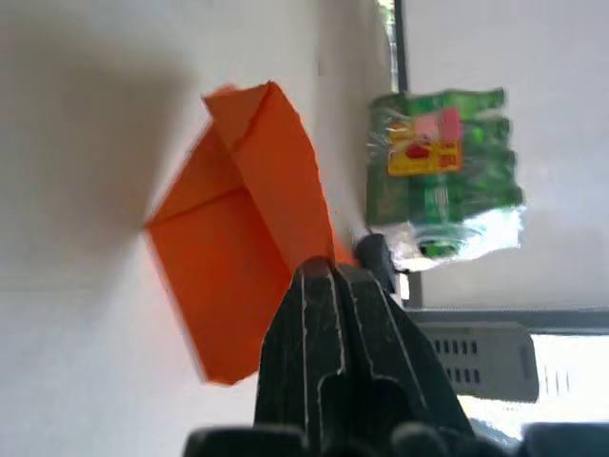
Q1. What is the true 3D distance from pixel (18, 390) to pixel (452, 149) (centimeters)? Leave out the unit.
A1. 44

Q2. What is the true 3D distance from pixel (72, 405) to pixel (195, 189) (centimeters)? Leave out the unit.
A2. 9

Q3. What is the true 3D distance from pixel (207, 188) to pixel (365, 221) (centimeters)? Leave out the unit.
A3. 34

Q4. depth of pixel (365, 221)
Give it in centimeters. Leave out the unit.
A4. 47

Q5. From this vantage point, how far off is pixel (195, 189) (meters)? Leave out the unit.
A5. 0.16

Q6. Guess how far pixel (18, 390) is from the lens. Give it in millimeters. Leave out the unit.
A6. 116

